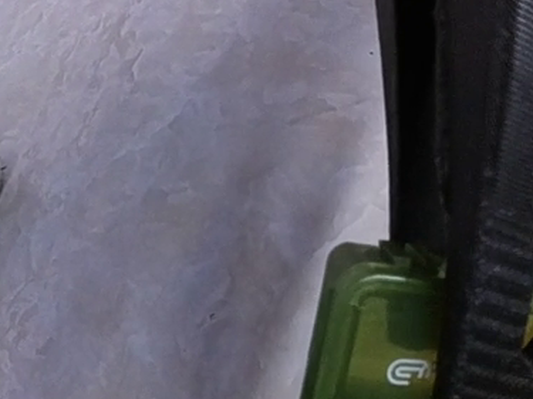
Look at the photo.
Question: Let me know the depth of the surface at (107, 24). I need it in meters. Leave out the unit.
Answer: 0.338

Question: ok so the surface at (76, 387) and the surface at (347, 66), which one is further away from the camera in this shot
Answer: surface at (347, 66)

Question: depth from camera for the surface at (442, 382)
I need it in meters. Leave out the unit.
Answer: 0.062

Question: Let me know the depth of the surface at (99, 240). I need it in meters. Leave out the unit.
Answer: 0.250

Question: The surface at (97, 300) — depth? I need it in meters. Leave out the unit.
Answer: 0.234

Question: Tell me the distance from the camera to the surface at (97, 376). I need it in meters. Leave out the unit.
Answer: 0.215

